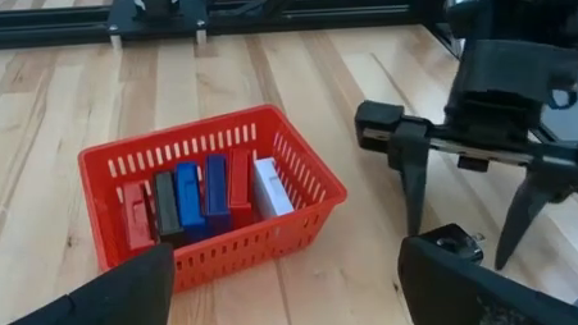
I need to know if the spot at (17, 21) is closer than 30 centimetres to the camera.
no

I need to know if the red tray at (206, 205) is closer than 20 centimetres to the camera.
no

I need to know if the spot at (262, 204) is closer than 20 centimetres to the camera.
no

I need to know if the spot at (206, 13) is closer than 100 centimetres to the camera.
yes

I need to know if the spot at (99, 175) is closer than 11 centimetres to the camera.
no

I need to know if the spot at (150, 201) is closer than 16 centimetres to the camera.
no

